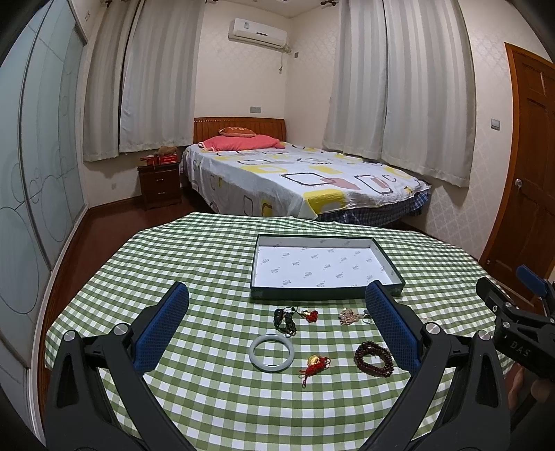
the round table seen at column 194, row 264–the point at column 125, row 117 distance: 213.4 cm
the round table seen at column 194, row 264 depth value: 46.8 cm
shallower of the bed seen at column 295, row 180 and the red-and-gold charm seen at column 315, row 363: the red-and-gold charm
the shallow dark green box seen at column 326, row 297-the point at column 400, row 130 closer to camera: the shallow dark green box seen at column 326, row 297
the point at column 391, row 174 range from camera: 144.9 cm
